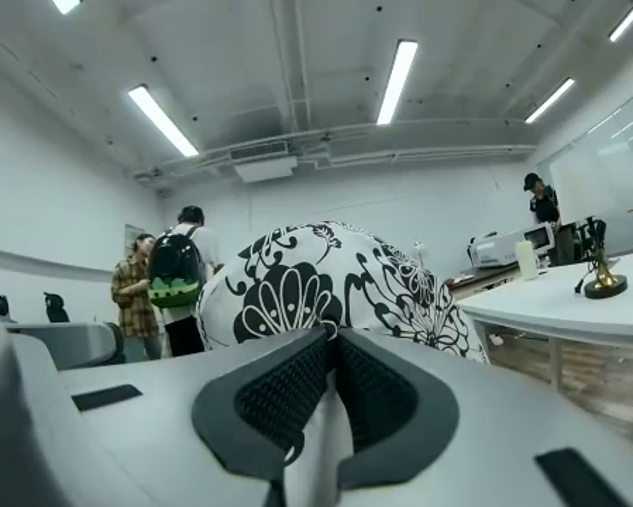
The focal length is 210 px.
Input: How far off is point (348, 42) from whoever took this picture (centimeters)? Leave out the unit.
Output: 181.4
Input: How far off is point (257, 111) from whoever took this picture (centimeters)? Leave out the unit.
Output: 260.8
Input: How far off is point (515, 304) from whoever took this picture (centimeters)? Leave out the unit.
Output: 55.3
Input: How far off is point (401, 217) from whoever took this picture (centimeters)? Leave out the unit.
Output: 349.5
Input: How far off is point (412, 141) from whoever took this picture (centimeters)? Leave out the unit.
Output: 347.5
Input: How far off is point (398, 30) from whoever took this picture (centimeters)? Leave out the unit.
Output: 162.5
